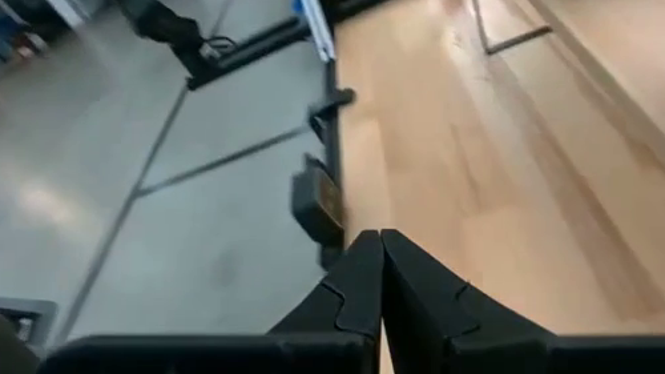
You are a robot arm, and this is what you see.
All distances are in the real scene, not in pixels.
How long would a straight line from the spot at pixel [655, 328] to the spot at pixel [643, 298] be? Approximately 0.7 in
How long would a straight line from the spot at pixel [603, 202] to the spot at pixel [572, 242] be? Approximately 1.5 in
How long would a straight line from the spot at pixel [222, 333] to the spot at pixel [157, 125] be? Approximately 79.5 in
